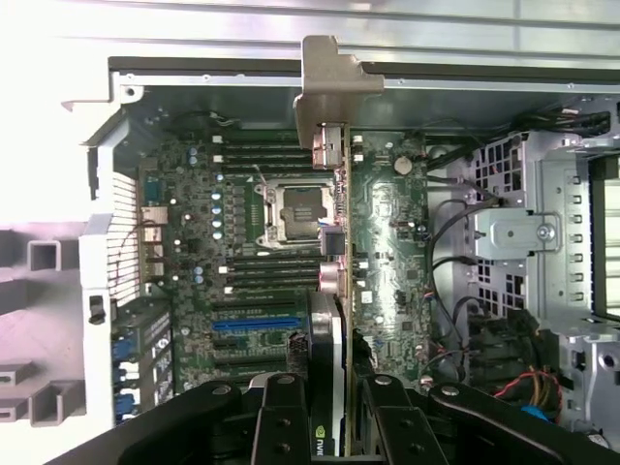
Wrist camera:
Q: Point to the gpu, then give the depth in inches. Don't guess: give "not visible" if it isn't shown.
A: (x=325, y=92), 4.8 inches
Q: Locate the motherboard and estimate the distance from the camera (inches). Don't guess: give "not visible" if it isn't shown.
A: (x=387, y=243), 16.8 inches
